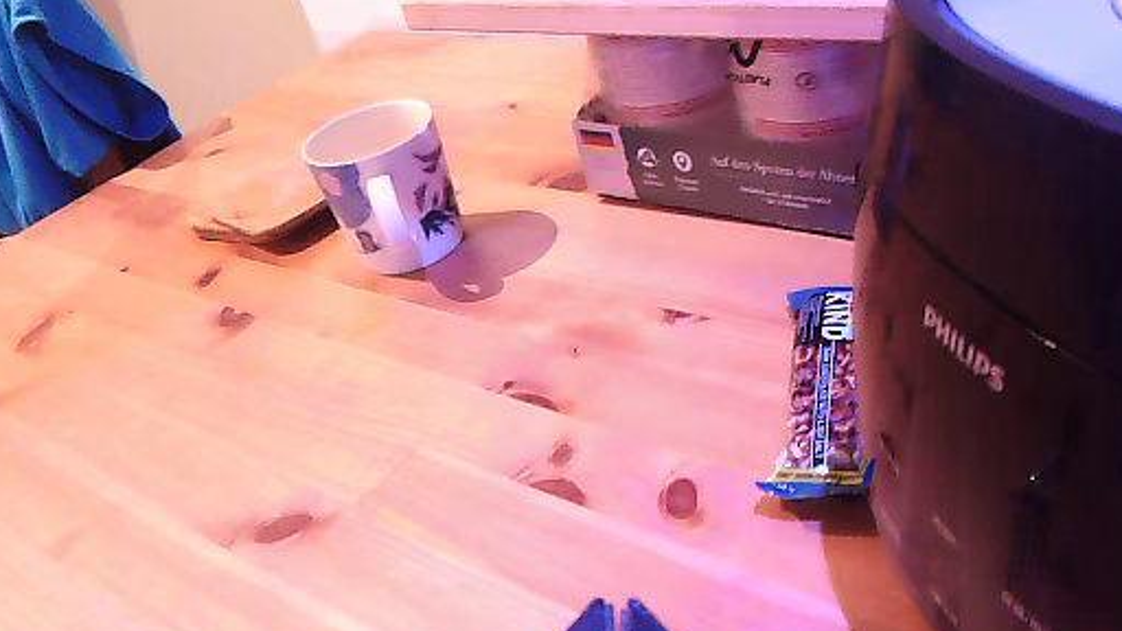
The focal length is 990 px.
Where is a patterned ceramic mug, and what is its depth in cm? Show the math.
Pixel: (380, 169)
Edge pixels: (359, 108), (413, 270)
Size in pixels = √((413 − 359)² + (270 − 108)²) = 171 px
Physical size ≈ 11.1 cm
Distance = focal length × physical size / size in pixels = 990 × 11.1 / 171 = 64.3 cm
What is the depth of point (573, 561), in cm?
41.9
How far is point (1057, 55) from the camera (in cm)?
19.0
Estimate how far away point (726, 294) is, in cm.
54.7
